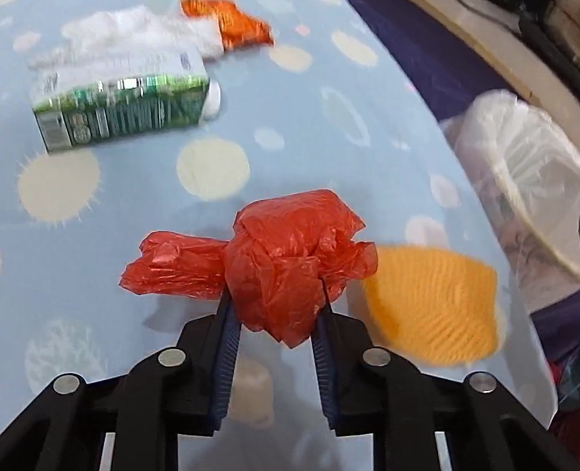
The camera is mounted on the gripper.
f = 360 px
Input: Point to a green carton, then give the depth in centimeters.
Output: (123, 106), 20 centimetres
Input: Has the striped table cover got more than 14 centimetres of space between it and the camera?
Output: I don't see a striped table cover.
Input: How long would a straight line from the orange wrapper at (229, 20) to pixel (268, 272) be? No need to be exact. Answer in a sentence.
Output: Measured point to point, the orange wrapper at (229, 20) and pixel (268, 272) are 26 centimetres apart.
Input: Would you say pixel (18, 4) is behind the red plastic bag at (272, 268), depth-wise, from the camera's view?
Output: Yep
